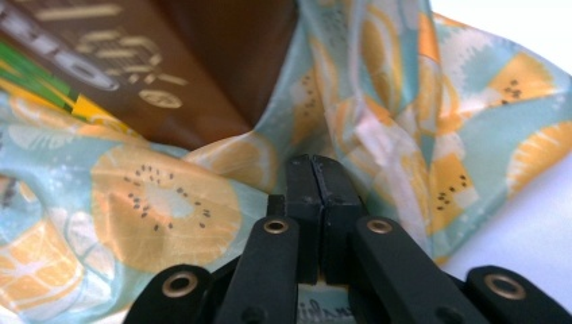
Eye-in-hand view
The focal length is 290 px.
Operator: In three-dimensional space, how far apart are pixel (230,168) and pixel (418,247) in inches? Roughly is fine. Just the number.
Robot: 2
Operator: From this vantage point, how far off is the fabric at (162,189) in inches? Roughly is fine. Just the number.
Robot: 4
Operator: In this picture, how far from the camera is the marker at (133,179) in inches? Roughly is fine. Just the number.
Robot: No marker in this image.
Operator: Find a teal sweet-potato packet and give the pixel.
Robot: Not in the image.
